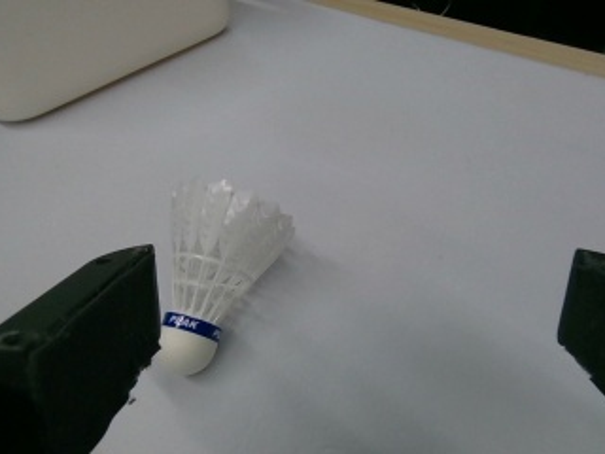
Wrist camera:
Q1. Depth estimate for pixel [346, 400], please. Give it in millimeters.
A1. 173 millimeters

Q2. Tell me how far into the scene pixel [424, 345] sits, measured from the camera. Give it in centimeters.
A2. 18.5 centimeters

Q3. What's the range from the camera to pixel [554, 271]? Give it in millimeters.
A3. 203 millimeters

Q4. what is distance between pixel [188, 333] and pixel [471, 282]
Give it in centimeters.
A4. 13.8 centimeters

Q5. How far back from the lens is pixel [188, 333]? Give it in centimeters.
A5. 17.3 centimeters

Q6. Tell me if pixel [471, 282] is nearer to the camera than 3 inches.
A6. No

